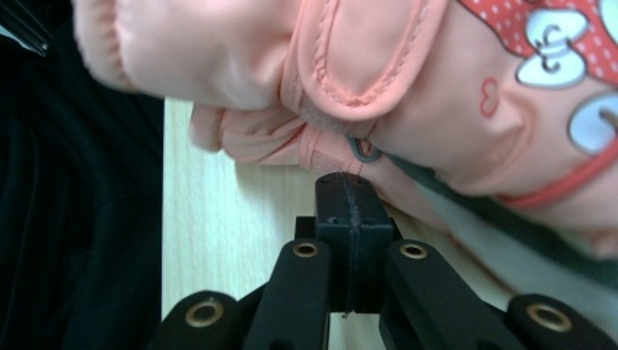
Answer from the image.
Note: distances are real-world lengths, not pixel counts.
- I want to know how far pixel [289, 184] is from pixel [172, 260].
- 6 centimetres.
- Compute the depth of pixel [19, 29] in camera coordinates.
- 31 centimetres.
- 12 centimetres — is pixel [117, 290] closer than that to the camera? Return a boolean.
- False
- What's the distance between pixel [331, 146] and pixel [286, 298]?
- 7 centimetres.
